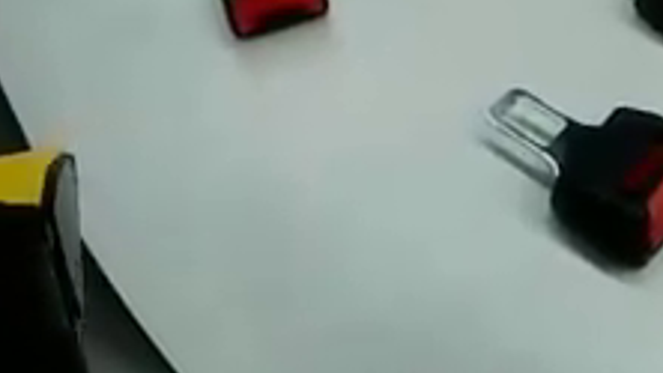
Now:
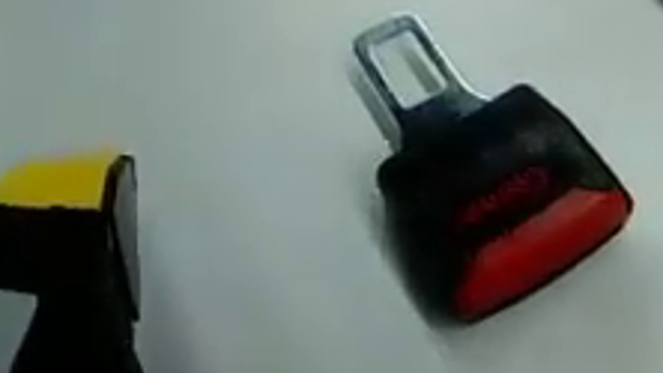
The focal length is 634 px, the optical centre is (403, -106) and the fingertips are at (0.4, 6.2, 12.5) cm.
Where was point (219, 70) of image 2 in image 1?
[376, 162]
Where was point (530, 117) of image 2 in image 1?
[642, 117]
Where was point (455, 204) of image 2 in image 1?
[617, 183]
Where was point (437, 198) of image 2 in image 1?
[602, 185]
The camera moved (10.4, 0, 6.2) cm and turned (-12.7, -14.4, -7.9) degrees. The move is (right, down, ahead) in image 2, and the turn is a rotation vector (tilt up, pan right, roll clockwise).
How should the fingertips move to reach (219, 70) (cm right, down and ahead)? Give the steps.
In image 1: (376, 162)
Lens distortion: large, but it has little effect on this depth
Corrected for the turn = (376, 162) rotated by (12.7, 14.4, 7.9) degrees = (508, 16)
Parallax in x = 508 - 219 = 289 px
Pixels from centre = 508 - 403 = 105 px
Depth = (focal length · move right - pixels from centre · move ahead) / parallax = (634 · 10.4 - 105 · 6.2) / 289 = (6593.6 - 651) / 289 = 5942.6 / 289 = 20.6 cm
Right of the camera ≈ -6.3 cm
Down from the camera ≈ 6.1 cm
Offset = (right, down, depth) - fingertips = (-6.3, 6.1, 20.6) - (0.4, 6.2, 12.5) = (-6.7, -0.1, 8.1) cm
If I closed now, would that point be between the fingertips? no
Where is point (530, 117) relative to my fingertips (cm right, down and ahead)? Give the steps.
In image 1: (642, 117)
Lens distortion: too large to triangulate
Estimated depth ≈ 14.3 cm
Right of the camera ≈ 3.0 cm
Down from the camera ≈ 5.4 cm
Offset = (right, down, depth) - fingertips = (3.0, 5.4, 14.3) - (0.4, 6.2, 12.5) = (2.6, -0.8, 1.8) cm
If I closed now, would that point be between the fingertips? no
